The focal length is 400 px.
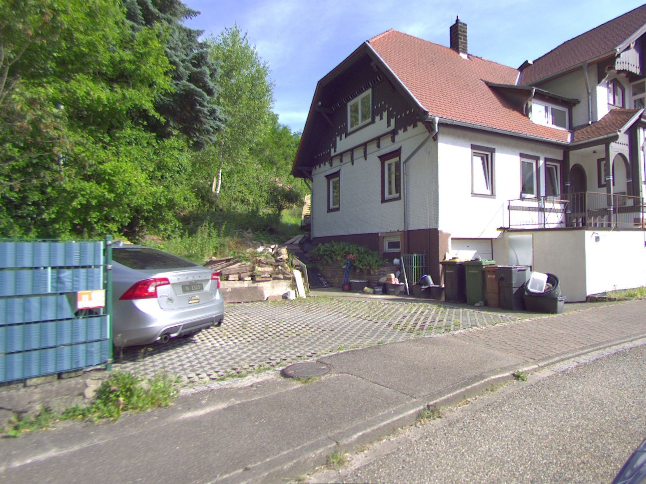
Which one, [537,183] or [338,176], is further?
[338,176]

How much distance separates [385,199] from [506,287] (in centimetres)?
598

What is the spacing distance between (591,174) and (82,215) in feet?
55.5

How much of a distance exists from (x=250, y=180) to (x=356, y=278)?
2427 cm

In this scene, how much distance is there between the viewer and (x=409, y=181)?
12572 millimetres

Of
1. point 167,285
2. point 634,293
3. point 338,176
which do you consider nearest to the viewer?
point 167,285

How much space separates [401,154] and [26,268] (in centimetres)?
1122

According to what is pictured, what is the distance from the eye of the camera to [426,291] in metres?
10.8

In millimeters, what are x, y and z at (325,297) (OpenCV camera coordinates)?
(81, 1390, 10394)

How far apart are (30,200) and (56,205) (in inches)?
40.2

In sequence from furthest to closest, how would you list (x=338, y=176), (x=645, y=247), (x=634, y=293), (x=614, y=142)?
(x=338, y=176) → (x=614, y=142) → (x=645, y=247) → (x=634, y=293)

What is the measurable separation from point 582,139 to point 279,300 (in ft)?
37.6

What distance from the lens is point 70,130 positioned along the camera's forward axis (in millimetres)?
9752

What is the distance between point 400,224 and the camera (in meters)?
13.0

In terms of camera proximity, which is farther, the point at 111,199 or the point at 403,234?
the point at 403,234

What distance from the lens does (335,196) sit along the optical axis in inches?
698

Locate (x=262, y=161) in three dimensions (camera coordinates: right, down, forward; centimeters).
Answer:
(-587, -757, 3937)

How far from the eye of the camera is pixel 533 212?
43.5 feet

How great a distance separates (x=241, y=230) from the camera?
54.2ft

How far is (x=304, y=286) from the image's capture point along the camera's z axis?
11.3 meters

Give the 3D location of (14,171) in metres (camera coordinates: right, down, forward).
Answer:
(-7.47, -1.65, 10.02)

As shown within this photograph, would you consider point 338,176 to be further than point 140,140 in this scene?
Yes

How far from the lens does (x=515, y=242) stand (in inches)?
482
